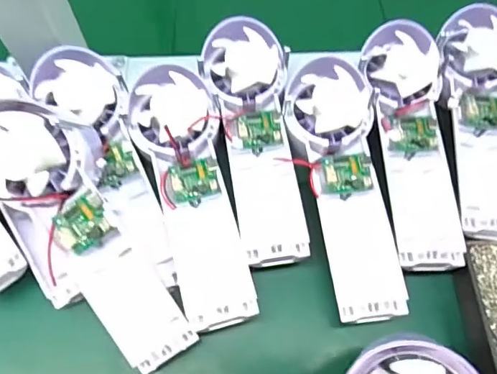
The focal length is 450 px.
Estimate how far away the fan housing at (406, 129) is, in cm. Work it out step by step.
Edges: (392, 20), (442, 270)
True size ≈ 17.4 cm
Apparent size = √((442 − 392)² + (270 − 20)²) = 255 px
Depth = focal length × true size ÷ apparent size = 450 × 17.4 ÷ 255 = 30.7 cm
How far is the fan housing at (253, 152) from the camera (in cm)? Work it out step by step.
Edges: (239, 15), (267, 266)
True size ≈ 17.0 cm
Apparent size = √((267 − 239)² + (266 − 15)²) = 253 px
Depth = focal length × true size ÷ apparent size = 450 × 17.0 ÷ 253 = 30.2 cm
